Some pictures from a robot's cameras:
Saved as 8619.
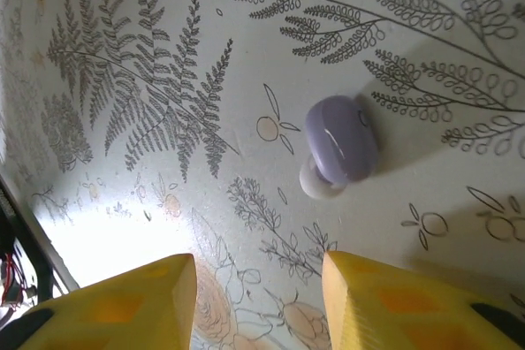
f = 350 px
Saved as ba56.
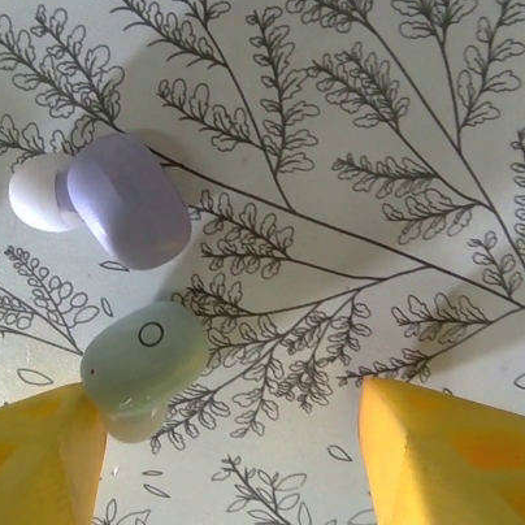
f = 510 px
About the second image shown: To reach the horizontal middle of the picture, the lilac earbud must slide right.
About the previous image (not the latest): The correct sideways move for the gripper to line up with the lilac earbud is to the right.
